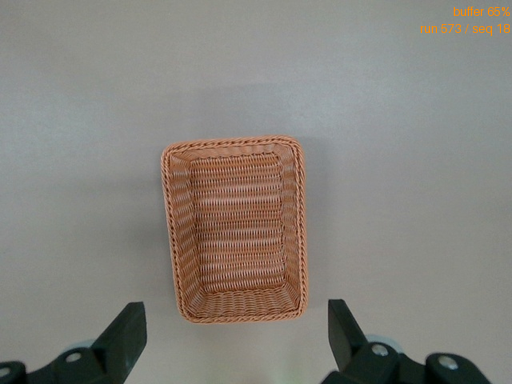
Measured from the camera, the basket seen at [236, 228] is 60 cm away.
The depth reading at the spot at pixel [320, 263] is 62 cm.
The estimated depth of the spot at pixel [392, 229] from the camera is 60 cm.
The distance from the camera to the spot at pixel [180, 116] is 57 cm.
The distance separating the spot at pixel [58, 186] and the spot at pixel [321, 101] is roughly 53 cm.
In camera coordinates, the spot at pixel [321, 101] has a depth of 56 cm.
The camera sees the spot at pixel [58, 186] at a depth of 60 cm.
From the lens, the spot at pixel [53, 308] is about 64 cm away.
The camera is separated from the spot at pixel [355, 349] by 11 cm.
